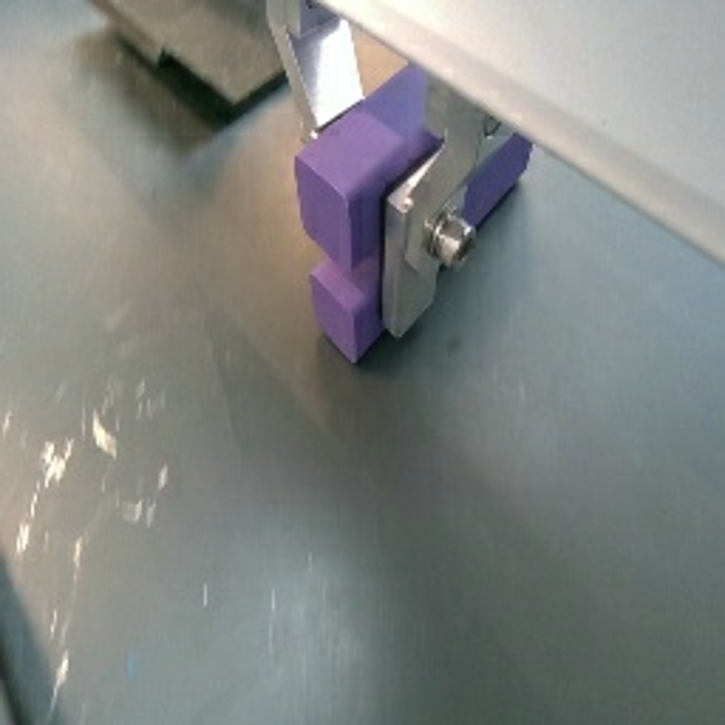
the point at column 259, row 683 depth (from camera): 10.9 cm
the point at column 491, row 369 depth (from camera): 14.5 cm
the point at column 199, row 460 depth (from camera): 13.6 cm
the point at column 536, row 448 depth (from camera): 13.2 cm
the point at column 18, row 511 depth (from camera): 13.2 cm
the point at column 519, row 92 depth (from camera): 6.9 cm
